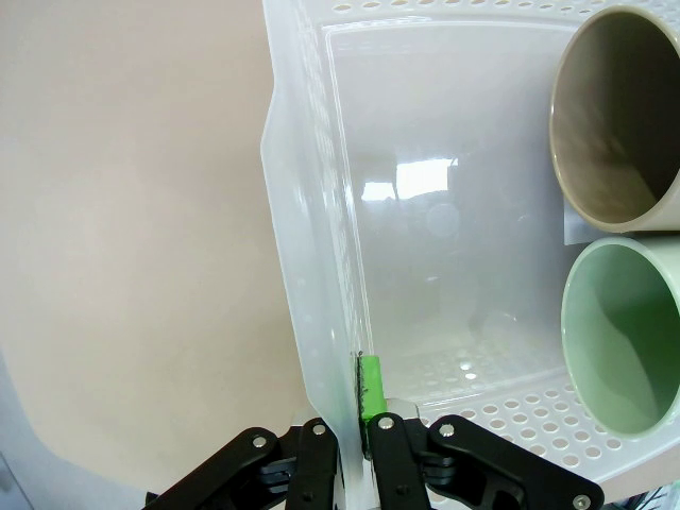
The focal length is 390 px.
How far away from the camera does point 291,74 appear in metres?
0.09

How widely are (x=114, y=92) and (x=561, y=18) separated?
29.0cm

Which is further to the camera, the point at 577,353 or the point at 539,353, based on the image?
the point at 539,353

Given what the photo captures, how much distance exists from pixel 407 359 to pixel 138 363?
0.20 meters

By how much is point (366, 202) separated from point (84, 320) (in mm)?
245

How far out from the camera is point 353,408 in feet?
0.36

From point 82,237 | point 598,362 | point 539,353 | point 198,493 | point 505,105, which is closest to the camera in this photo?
point 198,493

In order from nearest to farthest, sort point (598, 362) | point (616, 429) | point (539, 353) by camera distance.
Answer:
point (616, 429)
point (598, 362)
point (539, 353)

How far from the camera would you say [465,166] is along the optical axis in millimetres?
196

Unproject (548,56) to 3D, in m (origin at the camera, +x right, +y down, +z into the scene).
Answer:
(0.119, -0.116, 0.175)

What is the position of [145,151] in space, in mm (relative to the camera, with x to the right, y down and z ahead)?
(-127, -71, 222)

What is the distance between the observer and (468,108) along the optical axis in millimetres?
188

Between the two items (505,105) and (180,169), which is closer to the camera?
(505,105)

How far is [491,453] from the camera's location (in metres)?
0.09

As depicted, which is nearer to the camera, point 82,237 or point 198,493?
point 198,493

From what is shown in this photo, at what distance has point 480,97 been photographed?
0.18 meters

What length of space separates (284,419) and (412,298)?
0.12m

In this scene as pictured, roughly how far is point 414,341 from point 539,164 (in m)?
0.13

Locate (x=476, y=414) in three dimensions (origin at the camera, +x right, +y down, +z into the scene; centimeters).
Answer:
(8.0, 9.0, 20.4)

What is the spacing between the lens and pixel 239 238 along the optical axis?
0.22 metres

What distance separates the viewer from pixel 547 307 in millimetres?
209

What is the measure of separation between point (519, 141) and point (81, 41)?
314mm

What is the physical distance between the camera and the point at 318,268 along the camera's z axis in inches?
3.91
